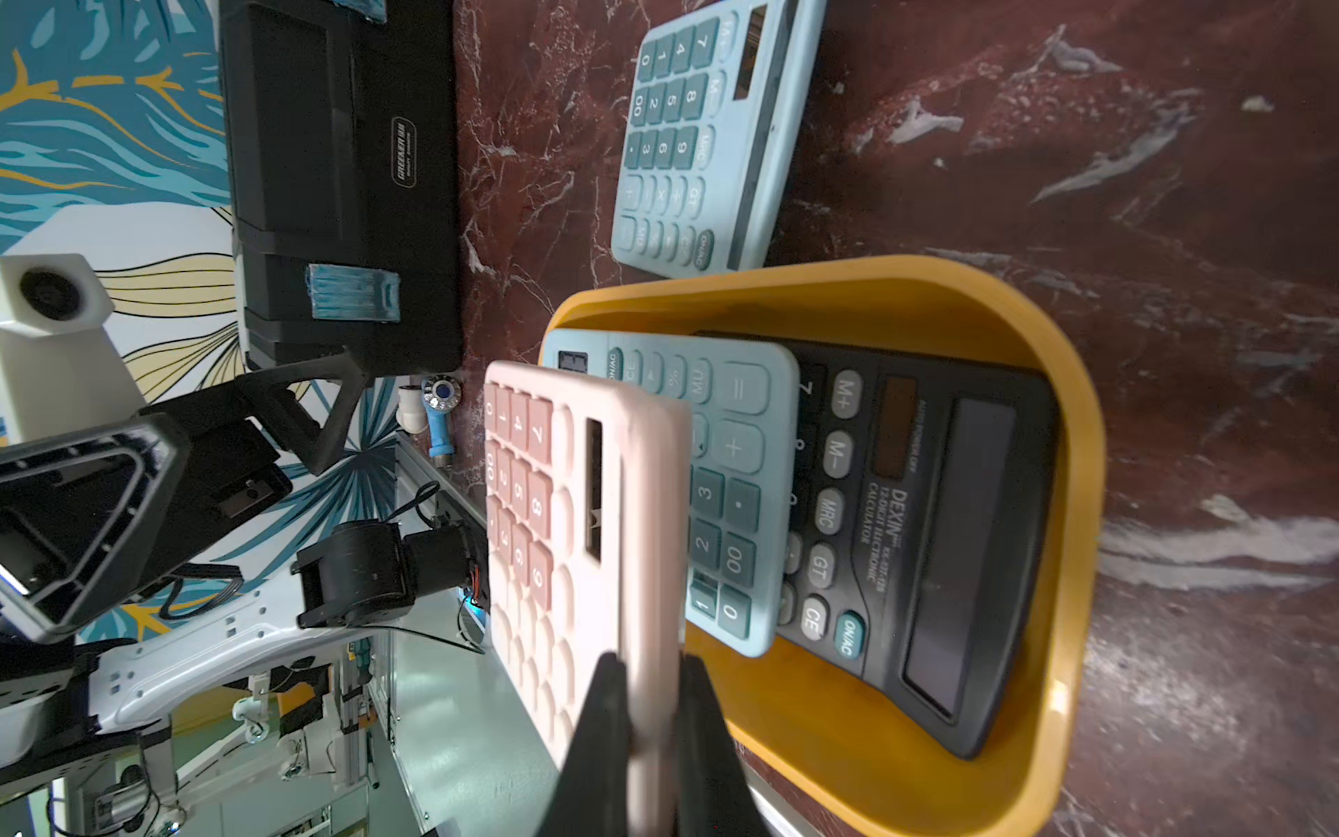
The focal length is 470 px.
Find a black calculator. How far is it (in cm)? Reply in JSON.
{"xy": [923, 437], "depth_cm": 15.7}
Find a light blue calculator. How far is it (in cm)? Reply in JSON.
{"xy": [736, 379], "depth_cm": 18.3}
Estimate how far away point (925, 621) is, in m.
0.160
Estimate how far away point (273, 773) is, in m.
1.045
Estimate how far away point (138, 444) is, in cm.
16.5
